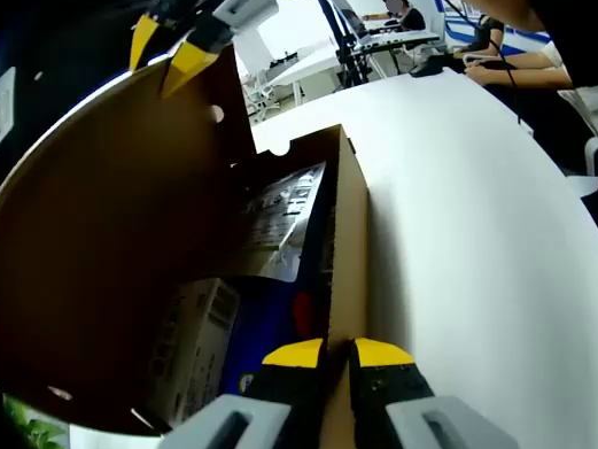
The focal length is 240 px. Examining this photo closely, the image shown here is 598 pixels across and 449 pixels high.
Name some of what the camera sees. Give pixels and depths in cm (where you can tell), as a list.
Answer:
- brown cardboard shoe box [344,254]: 15.1 cm
- raised cardboard lid [99,242]
- white round tabletop [488,232]: 16.9 cm

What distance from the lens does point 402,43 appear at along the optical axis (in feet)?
1.709

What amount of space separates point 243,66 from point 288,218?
15.272 ft

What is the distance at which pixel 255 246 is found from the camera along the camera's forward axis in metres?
0.181

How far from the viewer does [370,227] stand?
0.246 meters

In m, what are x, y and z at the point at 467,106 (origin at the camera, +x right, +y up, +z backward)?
(0.292, 0.220, -0.315)

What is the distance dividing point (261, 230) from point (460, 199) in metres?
0.201

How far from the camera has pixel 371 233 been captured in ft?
0.787

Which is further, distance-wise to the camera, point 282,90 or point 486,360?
point 282,90

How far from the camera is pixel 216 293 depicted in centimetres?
16.0

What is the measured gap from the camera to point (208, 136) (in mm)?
242

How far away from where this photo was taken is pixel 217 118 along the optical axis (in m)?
0.252

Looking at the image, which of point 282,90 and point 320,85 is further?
point 282,90

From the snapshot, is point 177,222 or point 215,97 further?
point 215,97

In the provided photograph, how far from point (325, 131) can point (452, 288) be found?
0.198m

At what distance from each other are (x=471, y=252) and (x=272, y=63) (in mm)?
4501

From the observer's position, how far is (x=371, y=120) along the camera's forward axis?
1.379 feet

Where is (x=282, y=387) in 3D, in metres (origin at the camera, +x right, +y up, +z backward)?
(-0.007, -0.053, -0.066)
